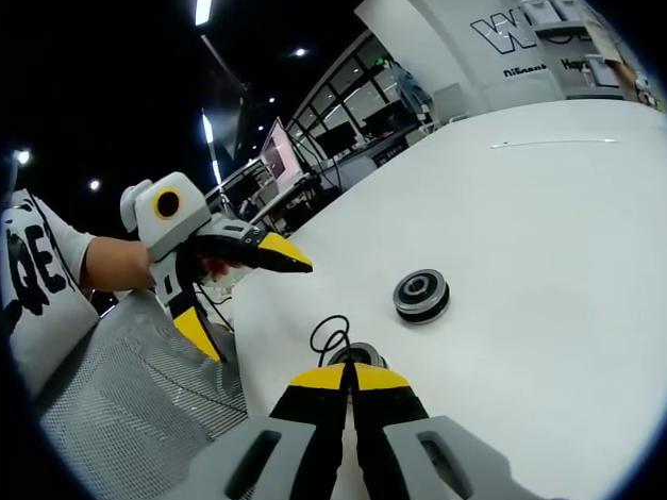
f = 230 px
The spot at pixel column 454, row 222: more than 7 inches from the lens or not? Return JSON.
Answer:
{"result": true}
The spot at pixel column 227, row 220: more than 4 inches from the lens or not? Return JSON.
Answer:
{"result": true}
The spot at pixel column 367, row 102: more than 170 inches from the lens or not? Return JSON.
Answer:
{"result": false}
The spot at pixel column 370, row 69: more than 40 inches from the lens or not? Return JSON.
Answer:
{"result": true}
